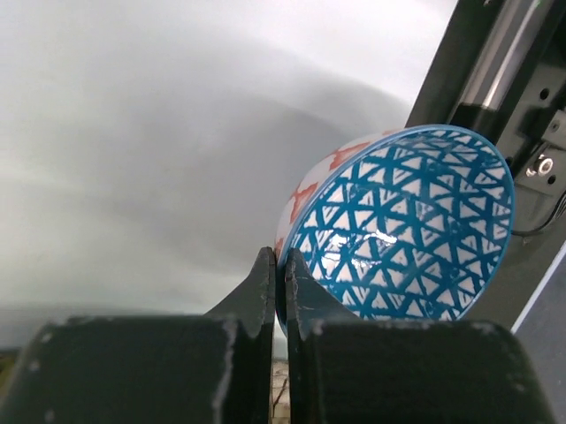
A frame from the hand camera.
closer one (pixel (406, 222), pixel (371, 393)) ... pixel (371, 393)
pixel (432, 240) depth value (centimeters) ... 17.9
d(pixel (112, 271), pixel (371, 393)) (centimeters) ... 16.8
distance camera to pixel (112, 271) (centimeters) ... 16.9
